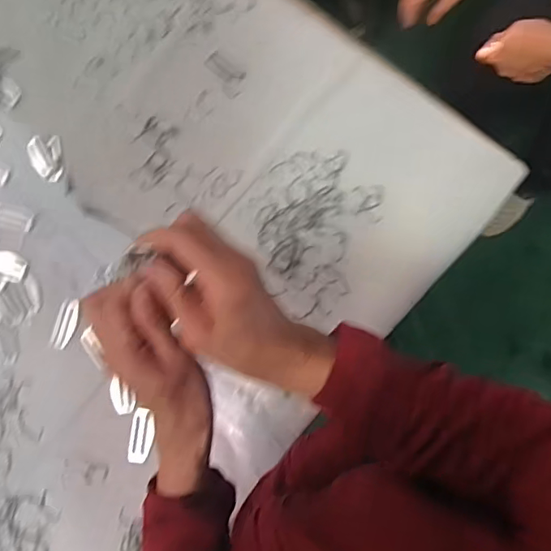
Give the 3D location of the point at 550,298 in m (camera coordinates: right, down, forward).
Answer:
(0.719, 0.059, 1.357)

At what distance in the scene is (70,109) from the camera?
2.326 feet

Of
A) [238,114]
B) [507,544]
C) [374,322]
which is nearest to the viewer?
[507,544]

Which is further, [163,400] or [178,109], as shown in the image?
[178,109]

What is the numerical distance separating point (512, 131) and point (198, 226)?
1263mm

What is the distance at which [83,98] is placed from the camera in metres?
0.711

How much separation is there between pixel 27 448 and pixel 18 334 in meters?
0.144

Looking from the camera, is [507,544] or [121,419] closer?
[507,544]

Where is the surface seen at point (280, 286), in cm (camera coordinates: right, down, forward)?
(0.6, 1.3, 65.5)

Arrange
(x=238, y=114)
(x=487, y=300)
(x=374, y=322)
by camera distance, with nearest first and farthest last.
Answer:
(x=374, y=322)
(x=238, y=114)
(x=487, y=300)

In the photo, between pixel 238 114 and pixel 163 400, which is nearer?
pixel 163 400

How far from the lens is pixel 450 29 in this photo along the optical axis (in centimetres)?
132.6

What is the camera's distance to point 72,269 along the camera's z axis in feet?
2.242

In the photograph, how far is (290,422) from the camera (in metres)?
0.654

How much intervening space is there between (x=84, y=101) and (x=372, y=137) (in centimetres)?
40.4

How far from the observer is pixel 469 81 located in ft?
4.419

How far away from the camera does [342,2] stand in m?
1.409

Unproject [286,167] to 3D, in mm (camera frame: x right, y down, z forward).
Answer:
(14, -145, 681)

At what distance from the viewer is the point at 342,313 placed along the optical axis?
0.639 metres

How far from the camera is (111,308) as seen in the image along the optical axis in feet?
1.085

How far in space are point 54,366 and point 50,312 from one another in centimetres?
7.3

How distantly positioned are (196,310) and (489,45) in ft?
1.951

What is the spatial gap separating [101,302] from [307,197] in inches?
15.51
